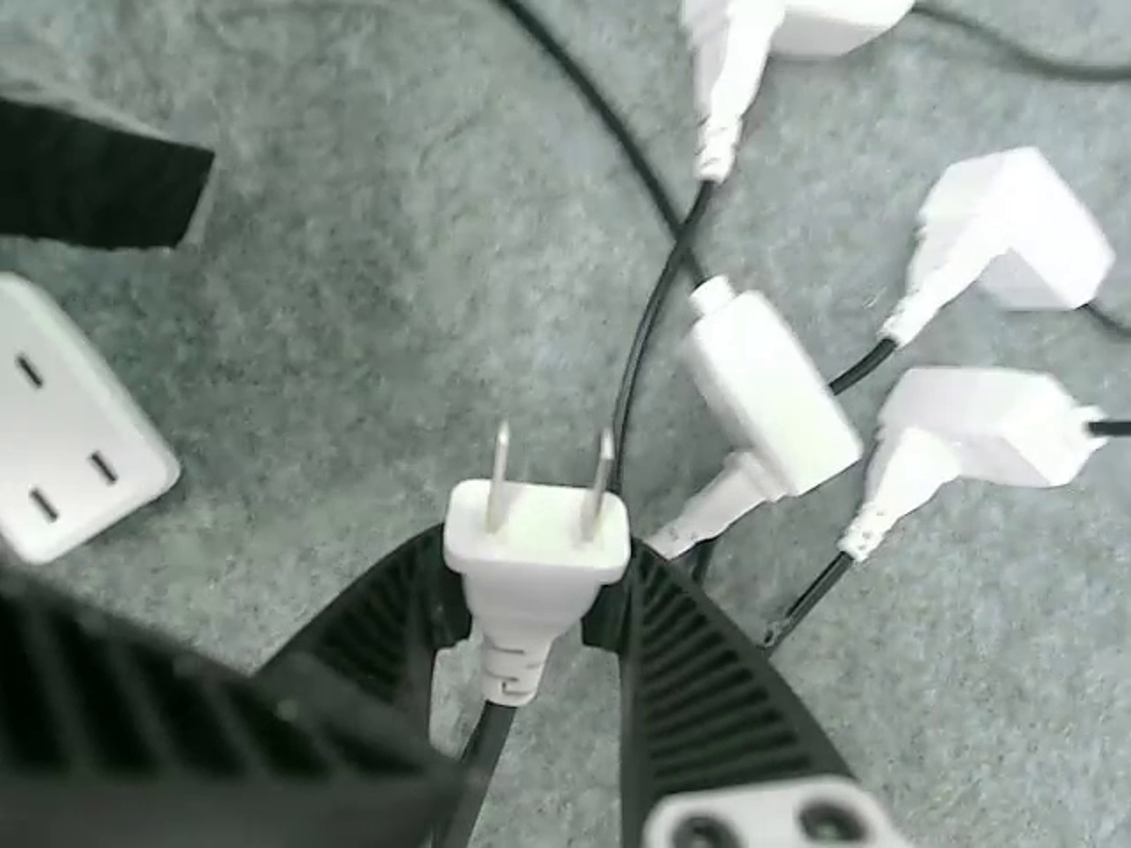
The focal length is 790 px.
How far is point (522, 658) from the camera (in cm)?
12.7
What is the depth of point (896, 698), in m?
0.247
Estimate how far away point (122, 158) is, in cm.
10.4
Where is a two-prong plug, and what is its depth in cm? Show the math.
Location: (534, 532)
Edges: (463, 575), (629, 542)
Span in the image = sqrt((629 - 463)^2 + (575 - 542)^2) = 169 px
True span: about 2.3 cm
Distance = focal length * true span / span in the image = 790 * 2.3 / 169 = 10.8 cm
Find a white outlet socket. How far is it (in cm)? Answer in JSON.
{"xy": [71, 444], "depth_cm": 15.3}
